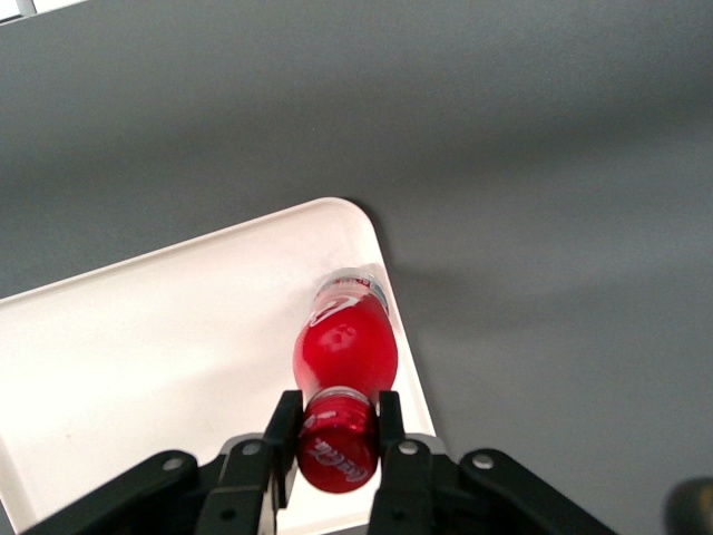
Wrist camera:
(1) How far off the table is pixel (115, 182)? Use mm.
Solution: Around 0 mm.
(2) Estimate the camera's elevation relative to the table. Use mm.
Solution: Around 333 mm.
